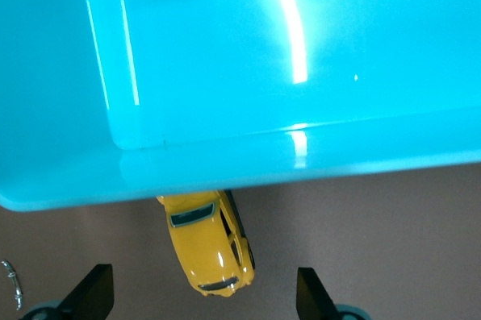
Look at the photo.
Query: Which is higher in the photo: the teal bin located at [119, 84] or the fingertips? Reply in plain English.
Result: The teal bin located at [119, 84] is higher in the photo.
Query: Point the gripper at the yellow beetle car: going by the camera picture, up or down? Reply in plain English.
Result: Needs to go up.
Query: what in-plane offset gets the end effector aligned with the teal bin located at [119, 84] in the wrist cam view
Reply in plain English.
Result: Roughly 6.2 centimetres to the left and 11.4 centimetres up.
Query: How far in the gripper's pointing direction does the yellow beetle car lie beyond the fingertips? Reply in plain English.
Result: The yellow beetle car: 3.4 centimetres.
